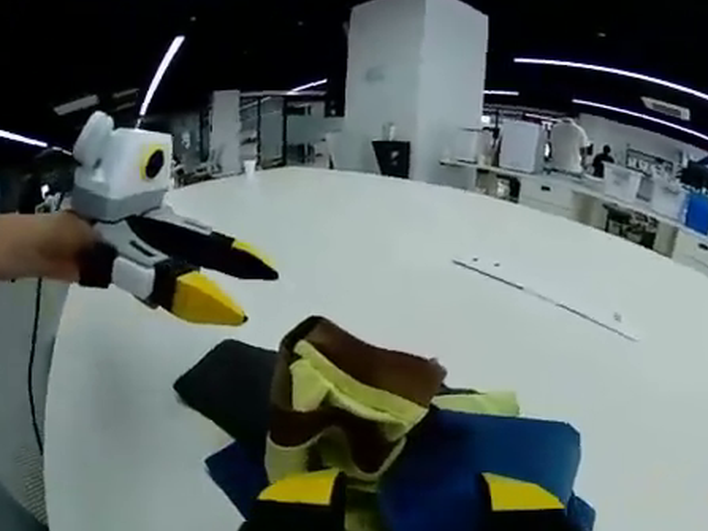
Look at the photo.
distance from camera to the spot at (355, 81): 299 centimetres
the spot at (179, 168) / the spot at (540, 477) distance: 580 centimetres
farther of the spot at (373, 70) and the spot at (399, 343): the spot at (373, 70)
the spot at (540, 477) vs the spot at (639, 89) farther: the spot at (639, 89)
real distance the spot at (399, 343) to the spot at (373, 70): 316 centimetres
line length the spot at (449, 492) to the spot at (355, 81): 347 centimetres
the spot at (449, 492) depth from viewpoint: 11 centimetres
